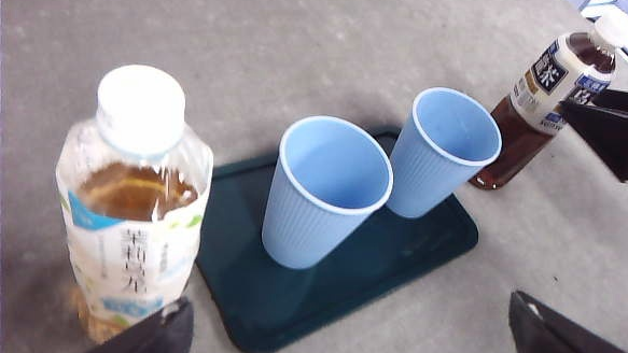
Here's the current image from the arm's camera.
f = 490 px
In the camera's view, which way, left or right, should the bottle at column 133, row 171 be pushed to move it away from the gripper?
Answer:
Left.
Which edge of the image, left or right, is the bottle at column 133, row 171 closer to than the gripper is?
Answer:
Left.
